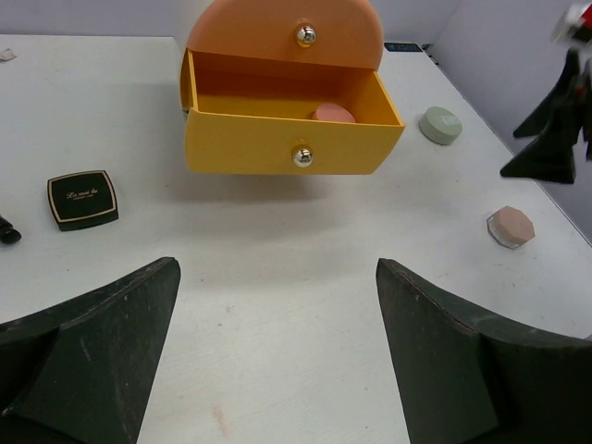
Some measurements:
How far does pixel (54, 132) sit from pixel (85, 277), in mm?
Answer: 210
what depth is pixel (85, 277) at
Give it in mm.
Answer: 380
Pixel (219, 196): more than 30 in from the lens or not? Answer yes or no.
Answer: no
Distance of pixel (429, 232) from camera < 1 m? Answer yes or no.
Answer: yes
